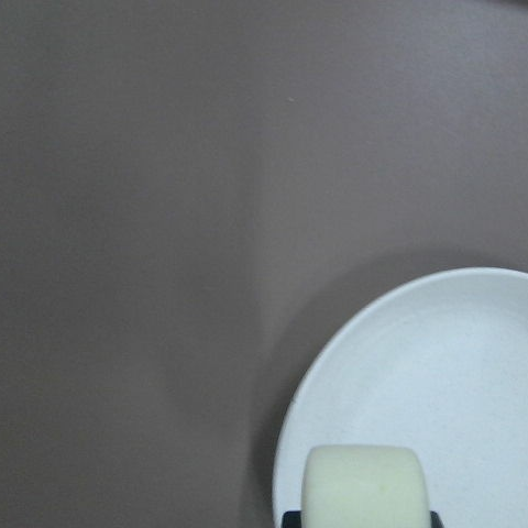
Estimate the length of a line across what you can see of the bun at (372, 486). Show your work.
Real size ~ 3.3 cm
Edge pixels: (303, 486), (425, 486)
Size in pixels = 425 - 303 = 122 px
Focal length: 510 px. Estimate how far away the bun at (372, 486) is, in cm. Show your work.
Depth = focal length * real size / size in pixels = 510 * 3.3 / 122 = 13.8 cm
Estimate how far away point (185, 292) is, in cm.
25.5
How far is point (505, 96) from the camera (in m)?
0.290
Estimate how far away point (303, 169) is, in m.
0.270
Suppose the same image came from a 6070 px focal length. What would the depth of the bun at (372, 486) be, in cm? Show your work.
Depth = focal length * real size / size in pixels = 6070 * 3.3 / 122 = 164.2 cm
